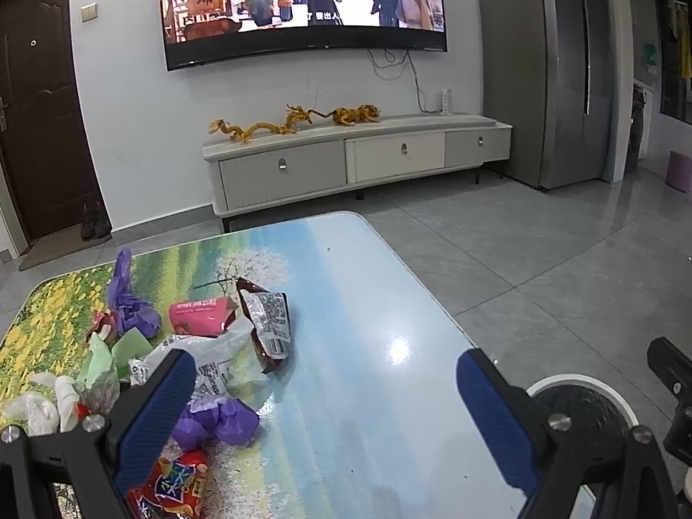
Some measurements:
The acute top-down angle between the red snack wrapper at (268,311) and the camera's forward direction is 24 deg.
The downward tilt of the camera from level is 32 deg.
